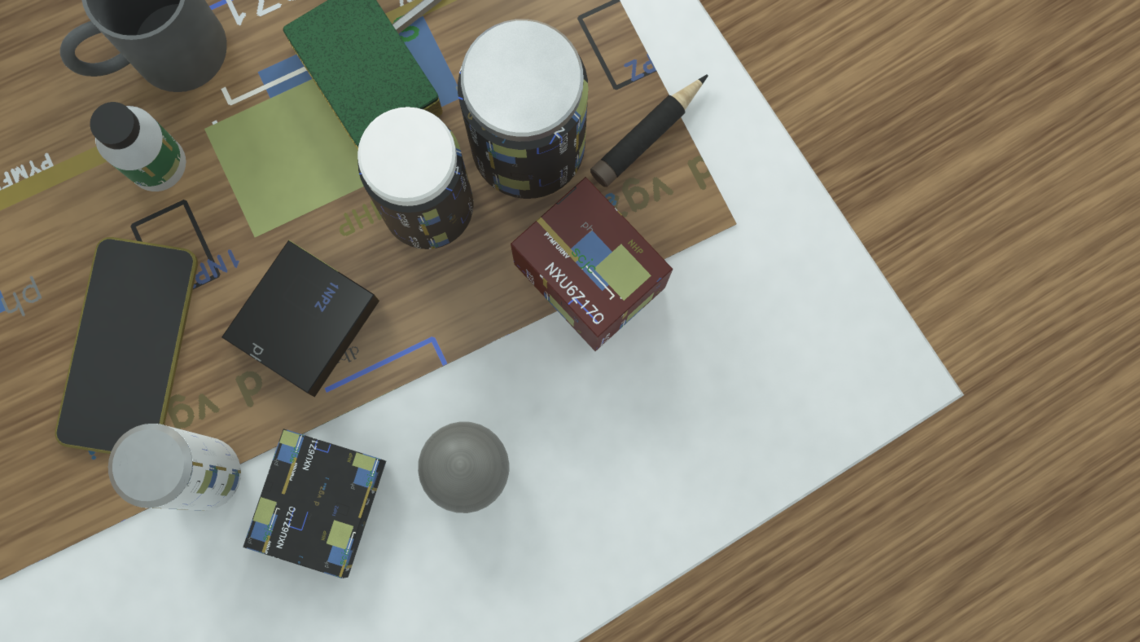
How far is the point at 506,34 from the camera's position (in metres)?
0.841

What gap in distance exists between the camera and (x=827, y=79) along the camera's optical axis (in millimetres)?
1836

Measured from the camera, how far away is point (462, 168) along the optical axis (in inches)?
34.12

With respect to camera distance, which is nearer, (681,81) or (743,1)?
(681,81)

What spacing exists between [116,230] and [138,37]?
0.161m

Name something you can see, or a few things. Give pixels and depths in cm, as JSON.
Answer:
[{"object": "bottle", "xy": [138, 146], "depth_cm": 90.4}, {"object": "phone", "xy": [125, 342], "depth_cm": 95.5}]

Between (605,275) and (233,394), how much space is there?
0.958 feet

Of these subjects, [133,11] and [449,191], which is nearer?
[449,191]

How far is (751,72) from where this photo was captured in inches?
72.34

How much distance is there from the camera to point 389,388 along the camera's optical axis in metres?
0.959

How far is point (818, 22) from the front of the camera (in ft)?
6.069

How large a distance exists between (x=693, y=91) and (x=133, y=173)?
1.364 ft

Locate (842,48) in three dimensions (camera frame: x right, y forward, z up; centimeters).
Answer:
(38.7, 184.4, 38.7)

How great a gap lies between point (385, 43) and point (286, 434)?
295mm

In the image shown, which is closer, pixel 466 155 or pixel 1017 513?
pixel 466 155

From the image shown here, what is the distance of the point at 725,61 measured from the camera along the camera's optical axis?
100.2cm

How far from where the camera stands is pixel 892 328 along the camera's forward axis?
97.0 centimetres

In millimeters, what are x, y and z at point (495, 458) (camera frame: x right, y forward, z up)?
(-52, 900, -95)
